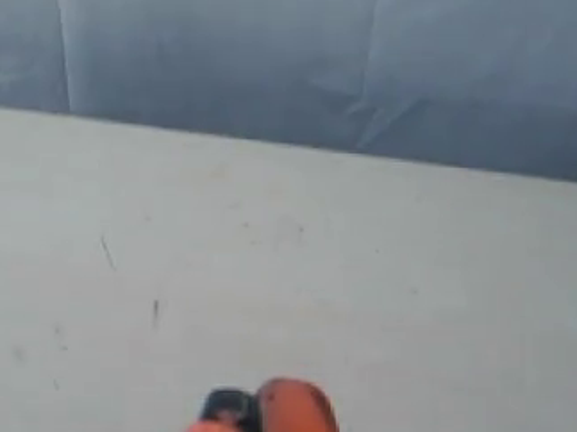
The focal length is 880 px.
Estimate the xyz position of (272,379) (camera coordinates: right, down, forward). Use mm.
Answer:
(-9, 93, 503)

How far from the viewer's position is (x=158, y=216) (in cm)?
60.0

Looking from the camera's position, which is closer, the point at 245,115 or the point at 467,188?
the point at 467,188

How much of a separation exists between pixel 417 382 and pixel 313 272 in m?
0.103

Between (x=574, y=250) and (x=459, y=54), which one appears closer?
(x=574, y=250)

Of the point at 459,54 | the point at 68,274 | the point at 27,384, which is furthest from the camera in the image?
the point at 459,54

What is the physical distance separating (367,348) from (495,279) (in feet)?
0.371

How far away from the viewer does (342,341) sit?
1.744 feet

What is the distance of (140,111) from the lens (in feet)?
2.471

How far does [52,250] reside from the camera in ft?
1.854

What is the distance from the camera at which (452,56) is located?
0.691 meters

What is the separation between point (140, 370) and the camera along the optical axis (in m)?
0.500

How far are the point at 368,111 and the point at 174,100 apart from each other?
6.47 inches

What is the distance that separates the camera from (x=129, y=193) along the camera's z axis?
0.615m

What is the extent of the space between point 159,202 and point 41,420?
191 millimetres

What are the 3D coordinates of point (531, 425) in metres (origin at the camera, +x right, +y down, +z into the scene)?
(0.136, 0.117, 0.499)

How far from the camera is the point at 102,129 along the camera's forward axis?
0.668 metres

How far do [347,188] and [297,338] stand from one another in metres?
0.152

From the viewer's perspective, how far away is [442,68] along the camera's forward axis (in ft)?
2.294

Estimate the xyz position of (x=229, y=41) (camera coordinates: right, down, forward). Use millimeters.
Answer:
(-47, -139, 702)

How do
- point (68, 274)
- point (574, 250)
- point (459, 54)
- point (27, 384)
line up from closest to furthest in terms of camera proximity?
point (27, 384), point (68, 274), point (574, 250), point (459, 54)

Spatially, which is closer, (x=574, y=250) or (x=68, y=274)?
(x=68, y=274)

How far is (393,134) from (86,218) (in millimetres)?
281
